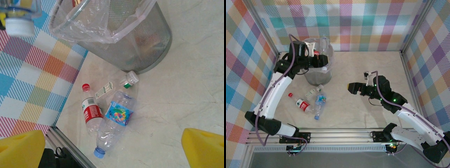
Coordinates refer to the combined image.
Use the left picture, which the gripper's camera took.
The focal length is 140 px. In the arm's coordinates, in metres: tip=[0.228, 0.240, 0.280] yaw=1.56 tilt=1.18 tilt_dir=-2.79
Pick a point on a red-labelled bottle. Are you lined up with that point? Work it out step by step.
Red-labelled bottle: at (91, 113)
Going straight down, the gripper lands at: (203, 160)
Error right in the picture ≈ -0.271 m
Error up in the picture ≈ 0.147 m
Picture right, in the arm's axes = (cos(yaw), sin(yaw)) = (cos(1.56), sin(1.56)) = (0.011, 1.000)
Picture up, in the arm's axes = (-sin(yaw), cos(yaw)) = (-1.000, 0.011)
Move = error right · picture right + error up · picture up = -0.271 · (0.011, 1.000) + 0.147 · (-1.000, 0.011) = (-0.150, -0.269) m
Target = tip + move = (0.228, 0.240) + (-0.150, -0.269) = (0.078, -0.029) m
Length of the move = √((-0.150)² + (-0.269)²) = 0.308 m
Lined up (within 0.02 m)? 0.308 ≥ 0.02, so no
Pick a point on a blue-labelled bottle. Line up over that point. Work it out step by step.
Blue-labelled bottle: at (117, 117)
Going straight down, the gripper lands at: (203, 160)
Error right in the picture ≈ -0.160 m
Error up in the picture ≈ 0.108 m
Picture right, in the arm's axes = (cos(yaw), sin(yaw)) = (cos(1.56), sin(1.56)) = (0.011, 1.000)
Picture up, in the arm's axes = (-sin(yaw), cos(yaw)) = (-1.000, 0.011)
Move = error right · picture right + error up · picture up = -0.160 · (0.011, 1.000) + 0.108 · (-1.000, 0.011) = (-0.110, -0.159) m
Target = tip + move = (0.228, 0.240) + (-0.110, -0.159) = (0.118, 0.081) m
Length of the move = √((-0.110)² + (-0.159)²) = 0.193 m
Lined up before the move (within 0.02 m)? 0.193 ≥ 0.02, so no
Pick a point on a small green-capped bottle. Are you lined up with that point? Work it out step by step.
Small green-capped bottle: at (128, 80)
Going straight down, the gripper lands at: (203, 160)
Error right in the picture ≈ -0.125 m
Error up in the picture ≈ 0.223 m
Picture right, in the arm's axes = (cos(yaw), sin(yaw)) = (cos(1.56), sin(1.56)) = (0.011, 1.000)
Picture up, in the arm's axes = (-sin(yaw), cos(yaw)) = (-1.000, 0.011)
Move = error right · picture right + error up · picture up = -0.125 · (0.011, 1.000) + 0.223 · (-1.000, 0.011) = (-0.224, -0.123) m
Target = tip + move = (0.228, 0.240) + (-0.224, -0.123) = (0.004, 0.117) m
Length of the move = √((-0.224)² + (-0.123)²) = 0.256 m
Lined up (within 0.02 m)? 0.256 ≥ 0.02, so no
